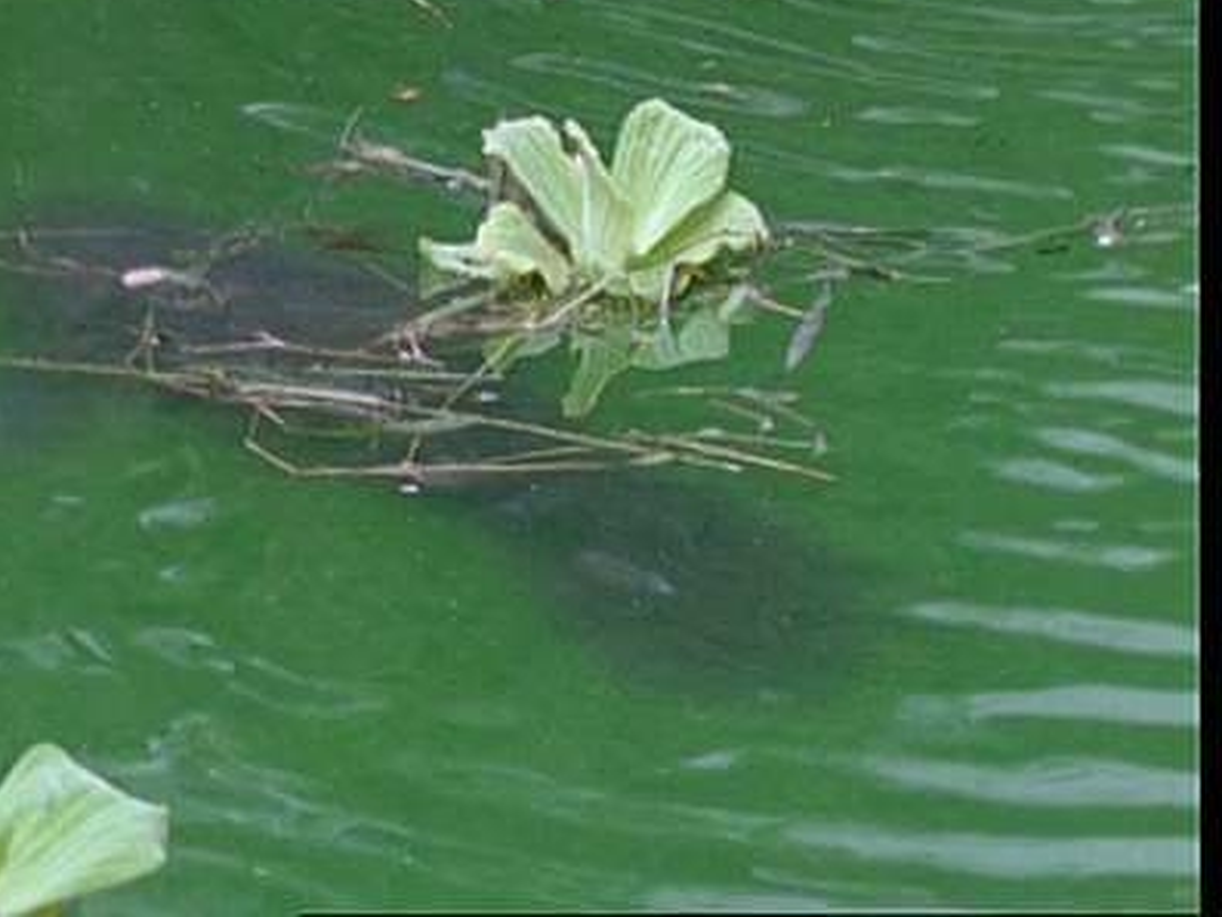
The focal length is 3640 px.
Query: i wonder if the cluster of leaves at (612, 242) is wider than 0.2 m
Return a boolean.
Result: False
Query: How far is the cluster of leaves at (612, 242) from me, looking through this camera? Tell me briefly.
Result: It's 2.17 m away.
